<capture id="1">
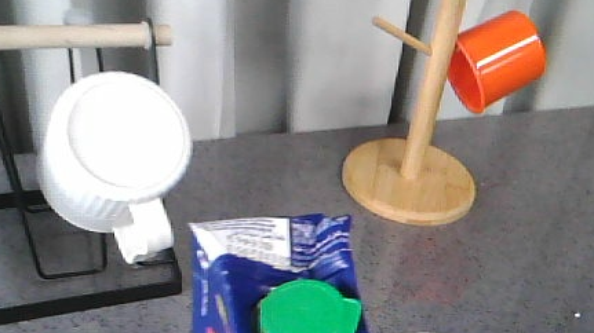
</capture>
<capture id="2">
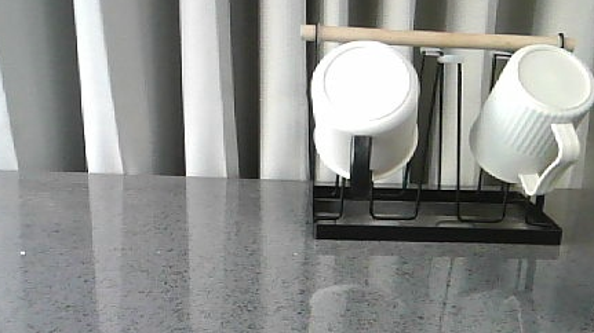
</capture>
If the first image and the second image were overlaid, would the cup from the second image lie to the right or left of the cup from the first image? Right.
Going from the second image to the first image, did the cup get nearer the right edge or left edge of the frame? Left edge.
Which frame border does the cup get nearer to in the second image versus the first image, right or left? Right.
